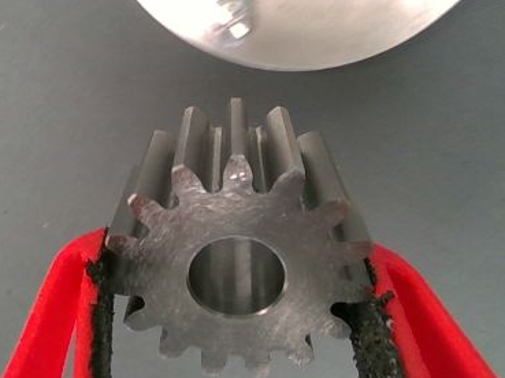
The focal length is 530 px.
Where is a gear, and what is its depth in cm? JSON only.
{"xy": [237, 260], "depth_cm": 8.9}
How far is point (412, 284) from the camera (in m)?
0.078
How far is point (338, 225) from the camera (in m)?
0.081
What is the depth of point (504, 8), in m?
0.174
